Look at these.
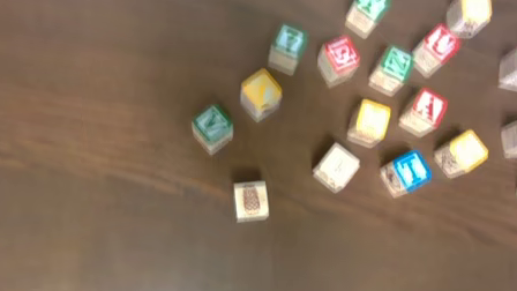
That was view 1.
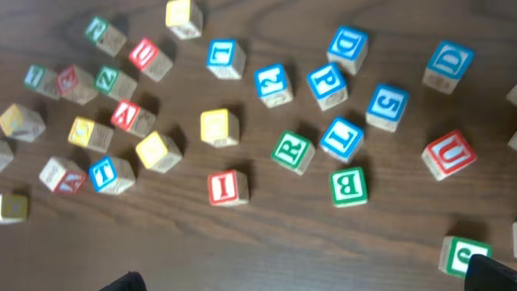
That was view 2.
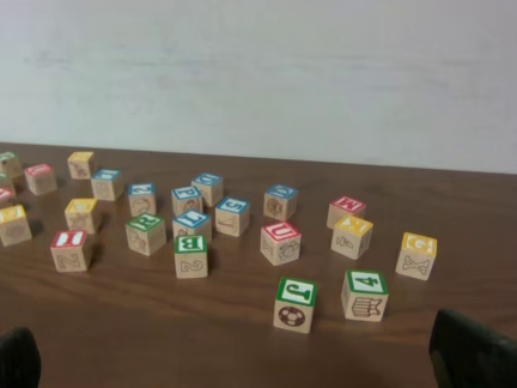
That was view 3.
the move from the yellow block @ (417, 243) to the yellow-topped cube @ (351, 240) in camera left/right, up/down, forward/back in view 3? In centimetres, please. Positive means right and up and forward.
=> -5.7, 0.2, 2.1
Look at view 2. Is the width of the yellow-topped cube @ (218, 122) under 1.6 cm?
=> No.
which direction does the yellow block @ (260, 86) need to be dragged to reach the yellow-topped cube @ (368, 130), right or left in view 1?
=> right
